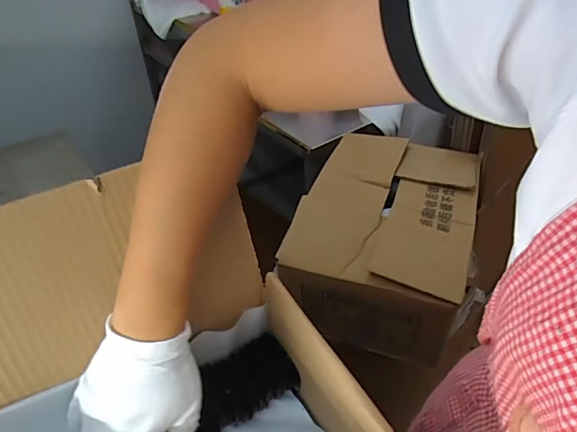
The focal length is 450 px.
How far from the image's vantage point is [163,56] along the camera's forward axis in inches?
53.28

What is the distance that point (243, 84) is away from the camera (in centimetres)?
30.7

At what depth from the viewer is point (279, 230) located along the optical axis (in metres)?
2.05

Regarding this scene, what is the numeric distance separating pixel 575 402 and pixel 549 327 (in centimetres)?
3.3

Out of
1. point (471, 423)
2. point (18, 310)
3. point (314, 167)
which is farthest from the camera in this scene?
point (314, 167)

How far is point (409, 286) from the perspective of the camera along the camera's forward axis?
65.6 cm

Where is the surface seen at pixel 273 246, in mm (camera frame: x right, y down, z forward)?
(-66, 137, 2022)

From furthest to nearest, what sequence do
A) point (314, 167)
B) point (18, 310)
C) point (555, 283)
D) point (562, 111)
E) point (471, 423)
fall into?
point (314, 167)
point (471, 423)
point (18, 310)
point (555, 283)
point (562, 111)

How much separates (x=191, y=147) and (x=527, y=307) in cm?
23.3

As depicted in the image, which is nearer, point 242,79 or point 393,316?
point 242,79

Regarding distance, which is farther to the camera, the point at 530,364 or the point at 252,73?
the point at 252,73

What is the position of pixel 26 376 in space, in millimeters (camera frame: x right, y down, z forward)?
(-201, 123, 345)

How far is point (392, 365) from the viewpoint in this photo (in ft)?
2.66

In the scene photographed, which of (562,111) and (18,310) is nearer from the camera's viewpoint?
(562,111)

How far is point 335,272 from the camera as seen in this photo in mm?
690

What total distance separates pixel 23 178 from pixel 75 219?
66.6 centimetres

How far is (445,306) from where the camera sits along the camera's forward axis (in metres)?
0.65

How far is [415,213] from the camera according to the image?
77.7 centimetres

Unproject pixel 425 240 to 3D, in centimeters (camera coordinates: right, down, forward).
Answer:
(22.0, 4.0, 72.3)

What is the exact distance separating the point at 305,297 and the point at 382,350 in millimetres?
162

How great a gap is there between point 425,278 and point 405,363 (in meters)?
0.21

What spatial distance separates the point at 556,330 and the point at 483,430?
0.22 meters

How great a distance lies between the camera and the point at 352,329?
29.90 inches
